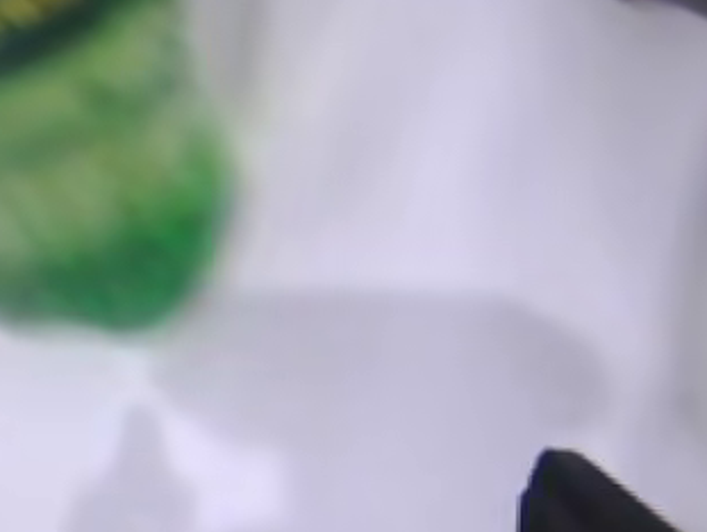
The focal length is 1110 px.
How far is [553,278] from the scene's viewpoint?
21.9cm

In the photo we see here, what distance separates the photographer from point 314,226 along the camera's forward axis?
23.1cm

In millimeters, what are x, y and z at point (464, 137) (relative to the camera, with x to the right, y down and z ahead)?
(24, -27, 244)

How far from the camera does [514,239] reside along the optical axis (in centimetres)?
22.6

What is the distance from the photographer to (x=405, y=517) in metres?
0.189

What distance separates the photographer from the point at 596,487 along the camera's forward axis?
0.355 ft

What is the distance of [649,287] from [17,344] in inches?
4.74

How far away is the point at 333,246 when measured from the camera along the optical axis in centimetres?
22.8

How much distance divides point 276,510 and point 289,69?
0.109 metres

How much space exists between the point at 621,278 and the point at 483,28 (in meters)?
0.073

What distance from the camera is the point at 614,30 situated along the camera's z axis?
0.265 meters

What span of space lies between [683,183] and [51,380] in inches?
5.21

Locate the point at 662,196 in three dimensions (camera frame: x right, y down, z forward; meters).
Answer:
(0.061, -0.014, 0.233)

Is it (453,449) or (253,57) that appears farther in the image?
(253,57)

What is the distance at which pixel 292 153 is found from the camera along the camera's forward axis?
243mm

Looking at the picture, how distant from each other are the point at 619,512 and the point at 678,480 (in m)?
0.096

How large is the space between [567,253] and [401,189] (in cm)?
3.7

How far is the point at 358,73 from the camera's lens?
25.6 centimetres

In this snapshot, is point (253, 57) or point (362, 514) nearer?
point (362, 514)

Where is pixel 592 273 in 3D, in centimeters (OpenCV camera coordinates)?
(4.5, 0.2, 22.0)
